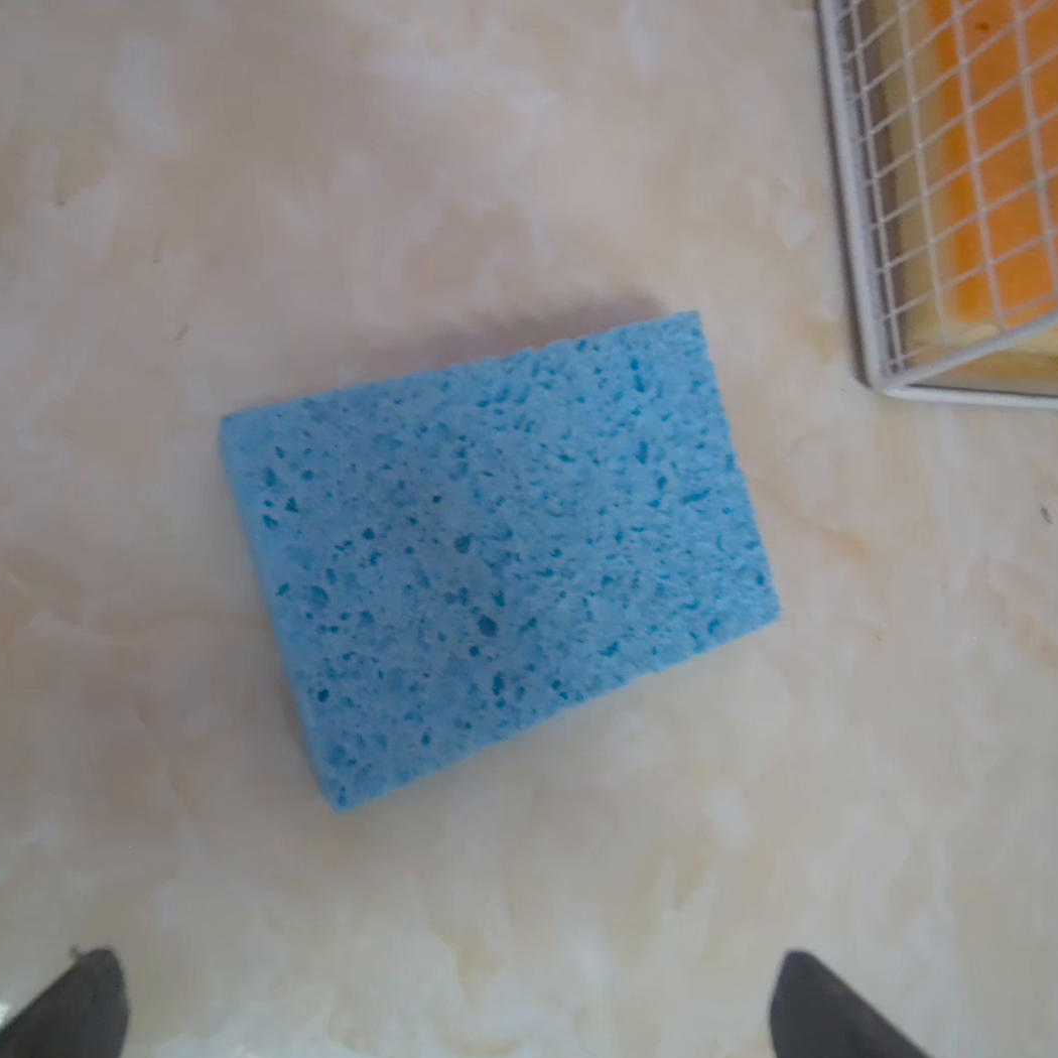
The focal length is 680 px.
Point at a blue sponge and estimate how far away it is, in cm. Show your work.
Pixel: (498, 522)
Opposite edges: (455, 368), (555, 712)
Size in the image = sqrt((555 - 455)**2 + (712 - 368)**2) = 358 px
Physical size ~ 7.3 cm
Depth = focal length * physical size / size in the image = 680 * 7.3 / 358 = 13.9 cm
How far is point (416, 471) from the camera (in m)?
0.14
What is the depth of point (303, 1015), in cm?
14.2
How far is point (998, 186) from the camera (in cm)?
17.6
